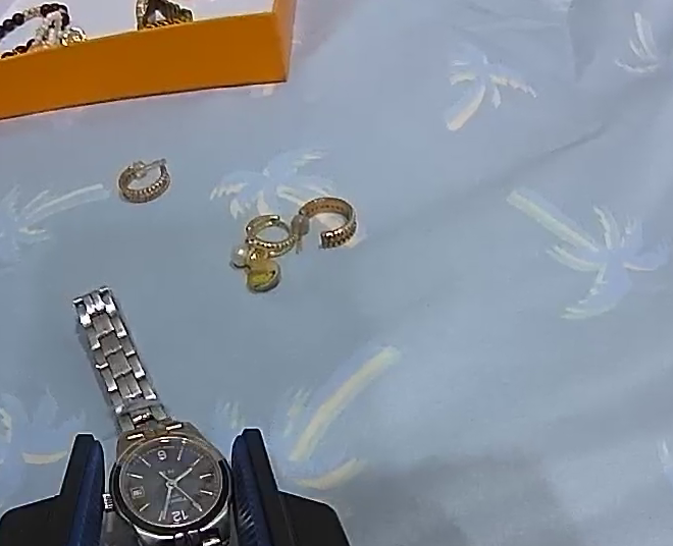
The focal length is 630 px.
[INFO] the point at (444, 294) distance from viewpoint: 165 millimetres.
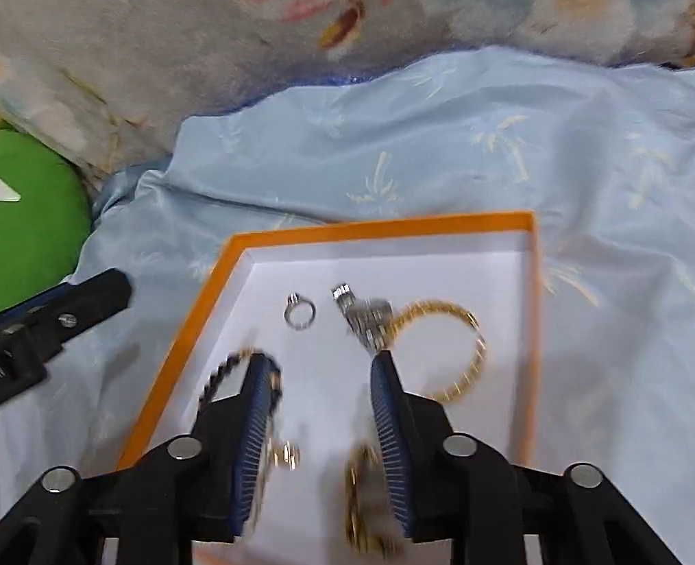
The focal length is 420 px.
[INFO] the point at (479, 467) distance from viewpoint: 73 millimetres.
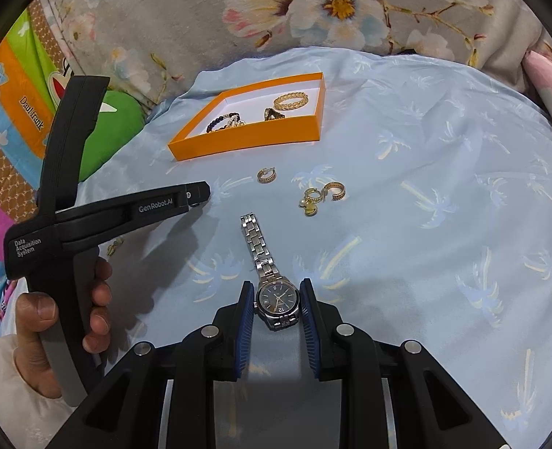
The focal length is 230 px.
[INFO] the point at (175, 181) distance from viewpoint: 258 millimetres.
